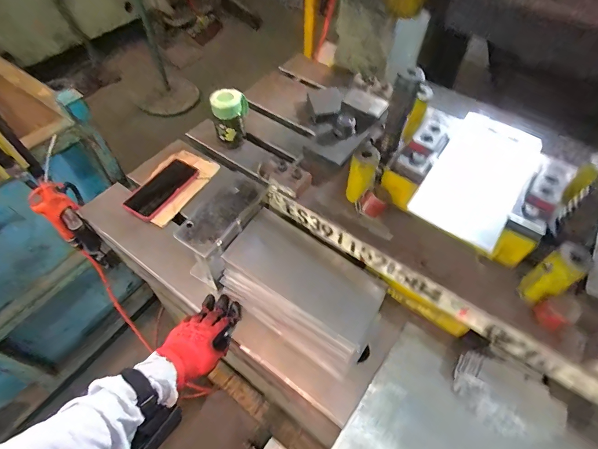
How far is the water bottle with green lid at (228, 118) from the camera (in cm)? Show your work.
Edge pixels: (225, 88), (236, 148)
Real size ≈ 14.1 cm
Size in the image = √((236 - 225)² + (148 - 88)²) = 61 px
Focal length ≈ 350 px
Distance = focal length · real size / size in the image = 350 · 14.1 / 61 = 80.9 cm
